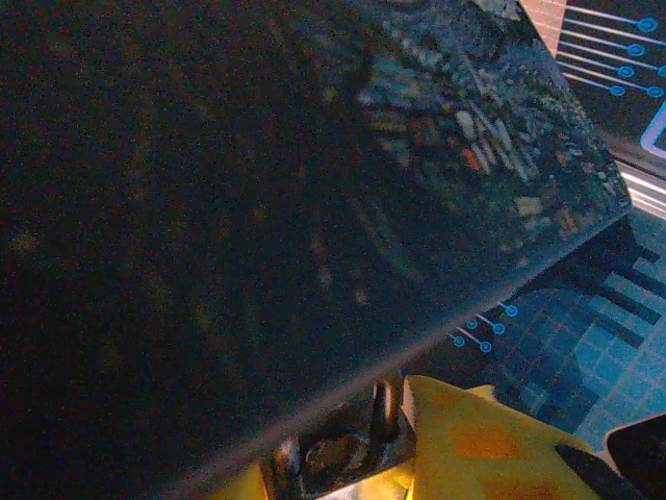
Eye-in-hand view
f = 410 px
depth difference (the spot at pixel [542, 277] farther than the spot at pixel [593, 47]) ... 18 cm
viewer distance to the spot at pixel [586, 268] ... 65 cm
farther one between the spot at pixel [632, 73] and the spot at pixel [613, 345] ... the spot at pixel [613, 345]
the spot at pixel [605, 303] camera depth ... 63 cm
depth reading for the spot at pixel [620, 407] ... 59 cm
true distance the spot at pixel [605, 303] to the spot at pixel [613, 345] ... 6 cm
